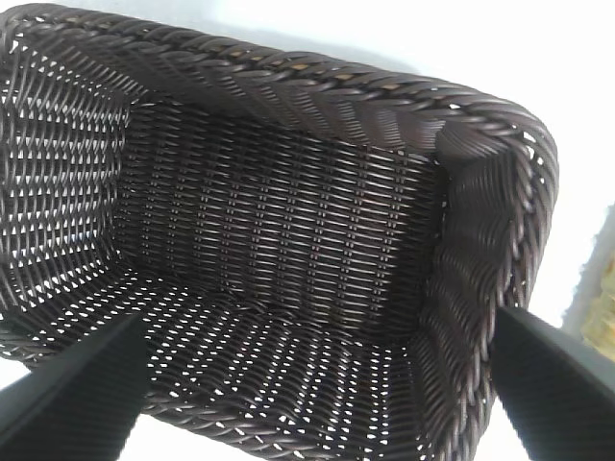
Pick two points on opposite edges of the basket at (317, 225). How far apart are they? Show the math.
True size ≈ 18.3 cm
Edges: (213, 437), (288, 53)
Size in pixels = √((288 − 213)² + (437 − 53)²) = 391 px
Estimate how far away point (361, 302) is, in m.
0.311
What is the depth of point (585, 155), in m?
0.293
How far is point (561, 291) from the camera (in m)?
0.299
